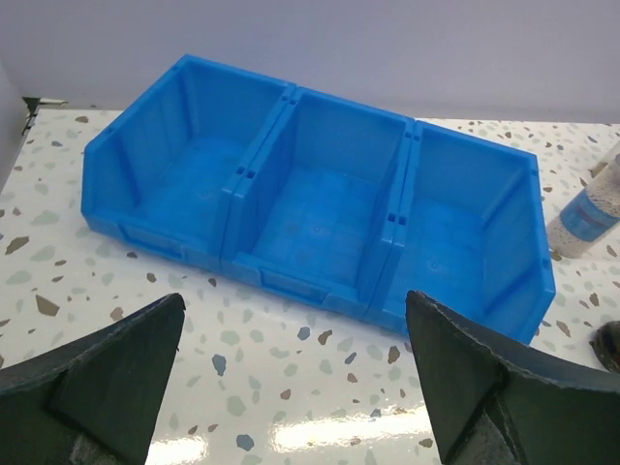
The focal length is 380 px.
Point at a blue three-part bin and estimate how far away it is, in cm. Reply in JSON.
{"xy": [334, 203], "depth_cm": 50.5}
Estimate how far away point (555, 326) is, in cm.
44.1
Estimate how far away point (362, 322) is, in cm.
41.0
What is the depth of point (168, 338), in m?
0.131
